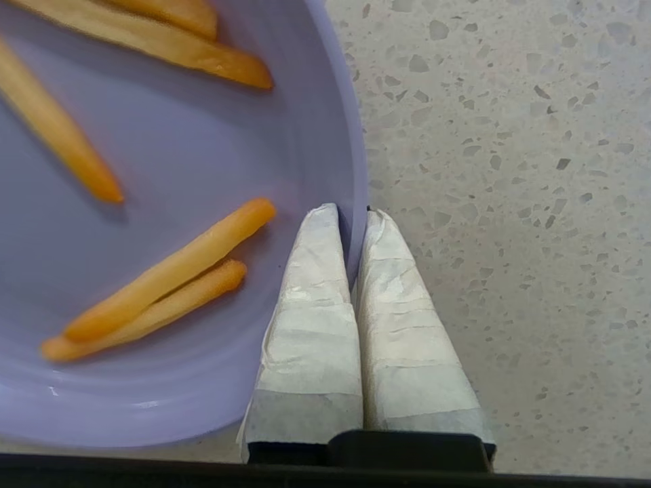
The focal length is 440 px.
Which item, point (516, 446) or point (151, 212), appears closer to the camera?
point (151, 212)

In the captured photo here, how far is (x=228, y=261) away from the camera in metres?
0.149

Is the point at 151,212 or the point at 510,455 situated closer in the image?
the point at 151,212

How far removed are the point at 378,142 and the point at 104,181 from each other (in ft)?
0.285

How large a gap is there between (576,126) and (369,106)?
5.8cm

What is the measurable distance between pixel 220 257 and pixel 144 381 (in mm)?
64

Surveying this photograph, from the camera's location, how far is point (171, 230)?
0.479 feet

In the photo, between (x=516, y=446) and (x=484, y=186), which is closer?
(x=484, y=186)

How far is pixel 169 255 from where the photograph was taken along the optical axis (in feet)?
0.491

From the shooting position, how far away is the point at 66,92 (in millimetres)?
128

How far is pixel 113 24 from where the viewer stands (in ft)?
0.382

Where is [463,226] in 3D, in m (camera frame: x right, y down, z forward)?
(0.044, -0.006, 0.141)

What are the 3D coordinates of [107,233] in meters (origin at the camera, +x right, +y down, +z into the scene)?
(-0.076, -0.004, 0.148)

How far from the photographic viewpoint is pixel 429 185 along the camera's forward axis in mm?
135

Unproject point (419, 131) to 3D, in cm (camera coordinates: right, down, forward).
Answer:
(2.7, -3.3, 12.8)

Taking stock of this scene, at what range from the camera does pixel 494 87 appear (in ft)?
0.396

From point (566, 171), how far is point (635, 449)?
0.129 m

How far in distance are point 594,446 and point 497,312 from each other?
0.083m

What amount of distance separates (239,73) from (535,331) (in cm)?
13.2

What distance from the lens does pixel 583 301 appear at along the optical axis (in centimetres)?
15.2

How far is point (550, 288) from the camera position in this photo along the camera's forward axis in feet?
0.491
